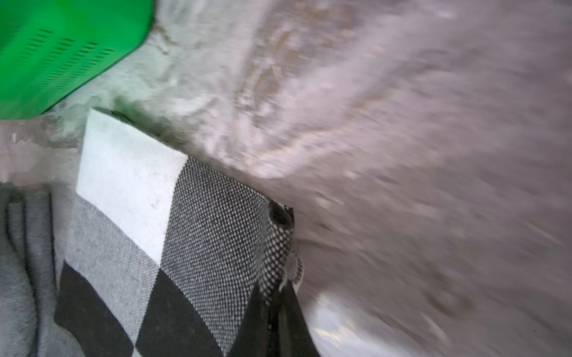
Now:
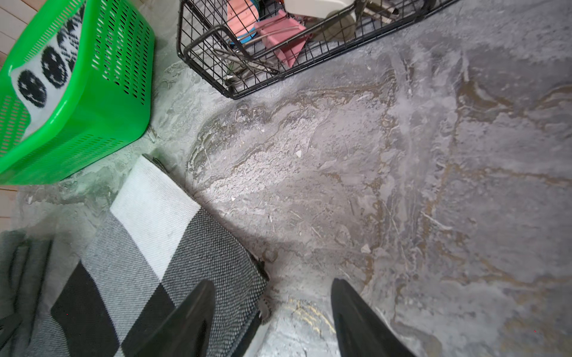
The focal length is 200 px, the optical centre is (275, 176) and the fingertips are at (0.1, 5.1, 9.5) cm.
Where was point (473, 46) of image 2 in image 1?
out of view
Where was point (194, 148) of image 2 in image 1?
[249, 63]
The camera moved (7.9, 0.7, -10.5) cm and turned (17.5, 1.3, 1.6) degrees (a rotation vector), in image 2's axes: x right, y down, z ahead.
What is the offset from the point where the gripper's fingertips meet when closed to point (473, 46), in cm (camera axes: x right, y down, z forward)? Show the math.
In image 1: out of view, so can't triangulate
Depth ≈ 13.8 cm
Right of the camera ≈ 13.7 cm
Down from the camera ≈ -8.4 cm
Offset = (right, down, depth) − fingertips = (13.7, -8.4, 13.8) − (0.1, 5.1, 9.5) = (13.6, -13.5, 4.3) cm
Between the fingers? no
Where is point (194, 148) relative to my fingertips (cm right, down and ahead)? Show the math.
In image 1: (249, 63)
Lens distortion: small
Without the rotation = (249, 63) rotated by (-17.5, -1.3, -1.6) degrees = (245, 134)
Disparity in x = 245 − 194 = 51 px
Pixels from centre = 245 − 275 = -30 px
Depth = (focal length × move right − pixels from centre × move ahead) / disparity = (200 × 7.9 − (-30) × (-10.5)) / 51 = (1580 − 315) / 51 = 1265 / 51 = 24.8 cm
Right of the camera ≈ -10.1 cm
Down from the camera ≈ -3.2 cm
Offset = (right, down, depth) − fingertips = (-10.1, -3.2, 24.8) − (0.1, 5.1, 9.5) = (-10.2, -8.3, 15.3) cm
Between the fingers? no
